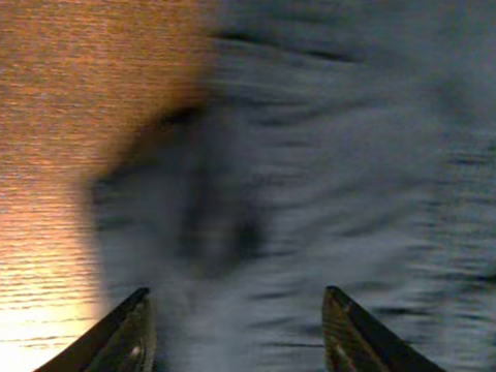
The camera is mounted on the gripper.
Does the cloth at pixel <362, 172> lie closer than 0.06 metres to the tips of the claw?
No
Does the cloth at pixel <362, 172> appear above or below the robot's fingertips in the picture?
Above
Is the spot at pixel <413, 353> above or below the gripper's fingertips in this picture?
Below
